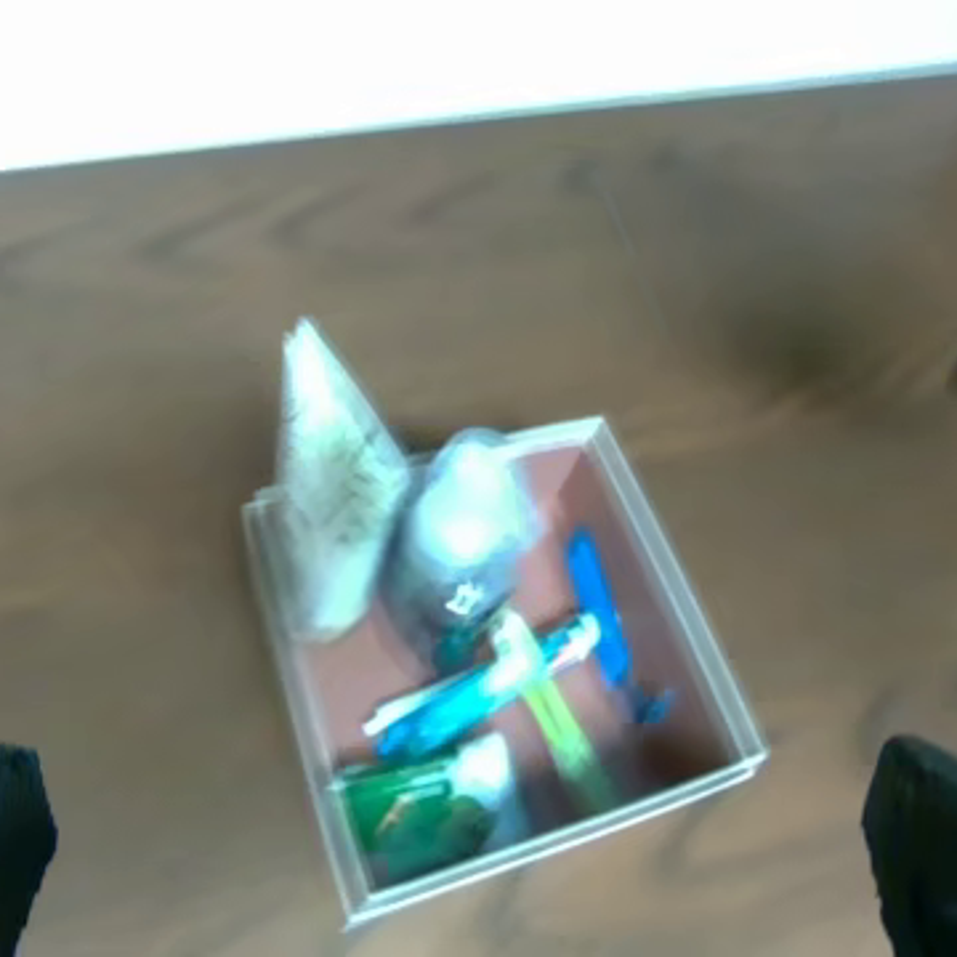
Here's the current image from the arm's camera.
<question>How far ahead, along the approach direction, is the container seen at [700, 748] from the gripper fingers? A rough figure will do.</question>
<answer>26 centimeters.</answer>
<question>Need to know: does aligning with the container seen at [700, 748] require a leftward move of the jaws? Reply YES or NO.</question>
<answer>NO.</answer>
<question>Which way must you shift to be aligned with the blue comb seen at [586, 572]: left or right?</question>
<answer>Right.</answer>
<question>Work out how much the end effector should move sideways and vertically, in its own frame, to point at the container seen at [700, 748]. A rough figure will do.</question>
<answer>Right 13 centimeters; down 24 centimeters.</answer>
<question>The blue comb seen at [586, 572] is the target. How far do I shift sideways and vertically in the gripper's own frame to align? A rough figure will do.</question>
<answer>Right 9 centimeters; down 20 centimeters.</answer>
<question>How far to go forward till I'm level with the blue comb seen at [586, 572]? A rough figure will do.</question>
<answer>36 centimeters.</answer>
